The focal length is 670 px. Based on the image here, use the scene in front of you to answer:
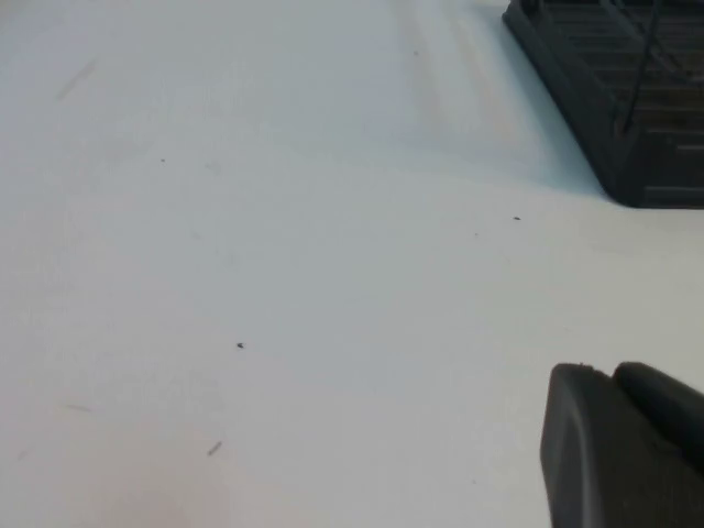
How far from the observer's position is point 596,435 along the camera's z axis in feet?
0.303

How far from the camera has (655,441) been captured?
0.091 metres

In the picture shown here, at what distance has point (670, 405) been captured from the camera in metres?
0.100

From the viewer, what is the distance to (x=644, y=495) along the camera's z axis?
0.078m

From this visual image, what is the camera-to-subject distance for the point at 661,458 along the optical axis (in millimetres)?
87
